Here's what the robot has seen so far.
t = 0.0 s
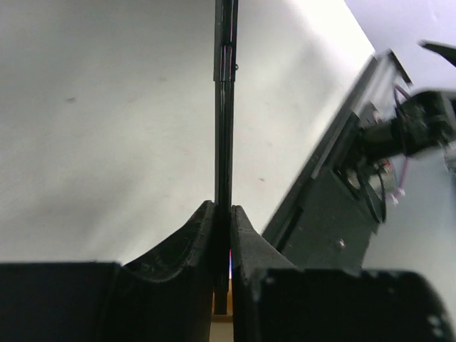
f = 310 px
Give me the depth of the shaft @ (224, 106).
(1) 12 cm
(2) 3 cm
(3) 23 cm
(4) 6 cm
(1)
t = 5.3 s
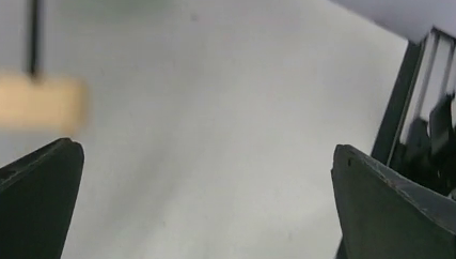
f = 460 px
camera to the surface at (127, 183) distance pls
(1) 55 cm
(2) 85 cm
(1)
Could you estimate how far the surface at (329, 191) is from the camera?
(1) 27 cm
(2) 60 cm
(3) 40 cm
(2)
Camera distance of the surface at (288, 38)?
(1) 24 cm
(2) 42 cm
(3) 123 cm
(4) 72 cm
(4)
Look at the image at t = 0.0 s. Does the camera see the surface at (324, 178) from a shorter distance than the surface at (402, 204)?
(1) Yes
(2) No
(1)
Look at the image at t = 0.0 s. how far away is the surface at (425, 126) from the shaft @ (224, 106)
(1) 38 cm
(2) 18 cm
(1)
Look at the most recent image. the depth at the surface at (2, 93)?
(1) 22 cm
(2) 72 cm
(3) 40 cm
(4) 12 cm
(1)
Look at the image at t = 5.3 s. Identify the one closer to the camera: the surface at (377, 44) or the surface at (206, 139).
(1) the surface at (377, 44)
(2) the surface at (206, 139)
(2)
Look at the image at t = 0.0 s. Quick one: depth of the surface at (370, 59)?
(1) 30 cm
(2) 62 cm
(2)
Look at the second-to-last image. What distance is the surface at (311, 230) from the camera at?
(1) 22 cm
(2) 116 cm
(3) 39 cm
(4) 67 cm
(3)
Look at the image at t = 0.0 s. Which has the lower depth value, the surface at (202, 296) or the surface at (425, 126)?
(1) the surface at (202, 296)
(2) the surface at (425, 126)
(1)
